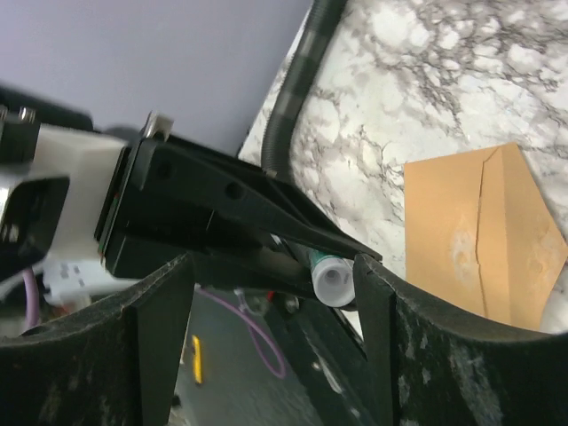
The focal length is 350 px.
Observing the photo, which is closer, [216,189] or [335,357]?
[216,189]

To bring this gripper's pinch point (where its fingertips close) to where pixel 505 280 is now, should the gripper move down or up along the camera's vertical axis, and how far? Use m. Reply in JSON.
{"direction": "down", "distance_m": 0.046}

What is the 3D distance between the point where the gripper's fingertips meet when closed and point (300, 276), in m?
0.04

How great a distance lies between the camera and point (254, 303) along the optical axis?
64.2cm

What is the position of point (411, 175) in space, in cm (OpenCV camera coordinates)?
(15.5, -5.0, 43.1)

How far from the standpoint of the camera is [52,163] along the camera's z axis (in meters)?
0.14

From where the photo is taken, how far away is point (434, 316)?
7.9cm

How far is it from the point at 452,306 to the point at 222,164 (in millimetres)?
130

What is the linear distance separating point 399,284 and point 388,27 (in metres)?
0.48

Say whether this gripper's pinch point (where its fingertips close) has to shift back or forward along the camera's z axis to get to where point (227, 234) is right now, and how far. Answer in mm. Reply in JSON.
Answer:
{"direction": "forward", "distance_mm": 36}

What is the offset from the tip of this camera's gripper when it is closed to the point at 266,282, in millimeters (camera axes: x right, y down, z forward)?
(-4, 14, 25)

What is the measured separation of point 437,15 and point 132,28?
17.79 inches

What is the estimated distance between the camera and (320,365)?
1.669ft

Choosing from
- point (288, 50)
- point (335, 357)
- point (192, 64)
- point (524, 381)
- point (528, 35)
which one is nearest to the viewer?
point (524, 381)

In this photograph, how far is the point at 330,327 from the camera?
0.50 m

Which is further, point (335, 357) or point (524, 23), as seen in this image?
point (335, 357)

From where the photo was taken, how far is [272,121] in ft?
1.93

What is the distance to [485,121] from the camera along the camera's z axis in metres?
0.37

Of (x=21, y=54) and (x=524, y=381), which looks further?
(x=21, y=54)

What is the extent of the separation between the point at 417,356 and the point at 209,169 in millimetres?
115

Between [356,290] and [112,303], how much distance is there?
0.09m

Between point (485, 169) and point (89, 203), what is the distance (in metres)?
0.37

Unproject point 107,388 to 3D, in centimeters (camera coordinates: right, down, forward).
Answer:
(-4.0, 3.8, 7.6)

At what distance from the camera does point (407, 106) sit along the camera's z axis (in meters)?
0.45

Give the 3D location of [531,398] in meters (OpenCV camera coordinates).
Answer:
(0.032, 0.024, 0.044)

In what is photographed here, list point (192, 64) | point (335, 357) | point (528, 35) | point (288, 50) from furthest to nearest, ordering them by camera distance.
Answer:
1. point (288, 50)
2. point (192, 64)
3. point (335, 357)
4. point (528, 35)

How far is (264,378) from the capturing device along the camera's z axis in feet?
1.96
